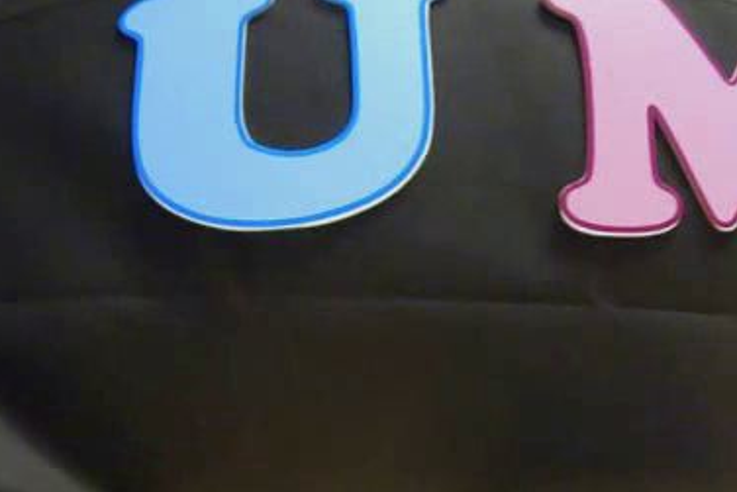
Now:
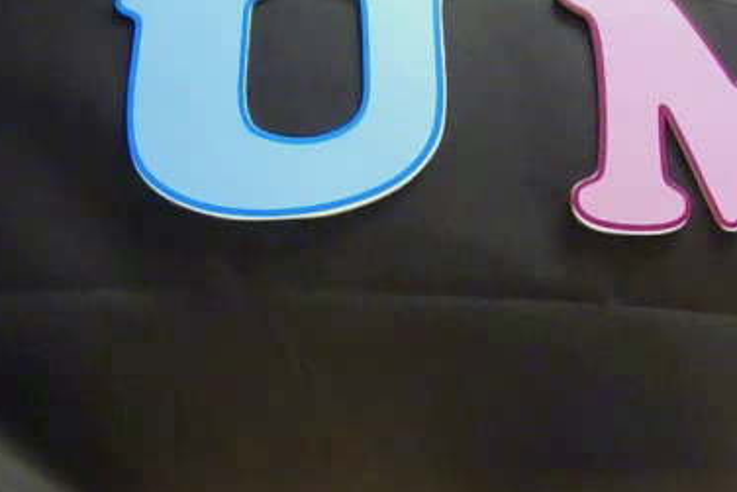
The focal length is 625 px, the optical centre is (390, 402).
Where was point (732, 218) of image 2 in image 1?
[726, 218]
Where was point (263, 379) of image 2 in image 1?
[266, 381]
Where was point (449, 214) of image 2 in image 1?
[441, 220]
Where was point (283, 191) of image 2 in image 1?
[279, 201]
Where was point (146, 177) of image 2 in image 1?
[151, 190]
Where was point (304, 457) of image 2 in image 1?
[306, 456]
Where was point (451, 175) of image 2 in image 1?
[442, 182]
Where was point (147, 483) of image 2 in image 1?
[161, 480]
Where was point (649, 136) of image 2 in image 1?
[639, 137]
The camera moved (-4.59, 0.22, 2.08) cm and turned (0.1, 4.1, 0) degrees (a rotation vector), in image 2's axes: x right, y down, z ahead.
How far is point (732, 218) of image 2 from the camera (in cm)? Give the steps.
Match in image 1: (726, 218)
Lens distortion: too large to triangulate
Depth ≈ 53.8 cm
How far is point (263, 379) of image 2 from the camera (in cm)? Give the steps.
Match in image 1: (266, 381)
Lens distortion: small
Without the rotation = (266, 381) rotated by (-0.1, -4.1, 0) degrees = (219, 382)
Parallax in x = 219 - 263 = -44 px
Pixels from centre = 219 - 390 = -171 px
Depth = (focal length · move right - pixels from centre · move ahead) / parallax = (625 · (-4.59) - (-171) · 2.08) / (-44) = (-2868.75 - (-355.68)) / (-44) = -2513.07 / (-44) = 57.1 cm
